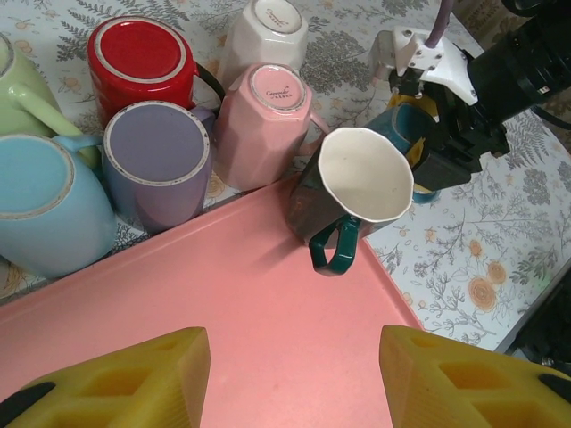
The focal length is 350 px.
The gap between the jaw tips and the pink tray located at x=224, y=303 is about 22.7 centimeters.
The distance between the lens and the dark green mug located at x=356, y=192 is 31.8 centimeters.
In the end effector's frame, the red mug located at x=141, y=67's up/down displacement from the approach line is 5.8 centimeters up.
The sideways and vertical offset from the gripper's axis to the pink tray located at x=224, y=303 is 5.9 centimeters to the left and 13.4 centimeters down.
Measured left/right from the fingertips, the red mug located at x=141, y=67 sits 12.0 centimeters to the left.
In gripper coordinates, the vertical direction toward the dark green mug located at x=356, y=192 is down.
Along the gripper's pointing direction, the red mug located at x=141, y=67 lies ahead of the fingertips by 22.9 centimeters.
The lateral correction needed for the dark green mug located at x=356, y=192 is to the right.
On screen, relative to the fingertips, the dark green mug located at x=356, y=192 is higher.
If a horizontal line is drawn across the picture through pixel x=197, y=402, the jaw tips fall above it.
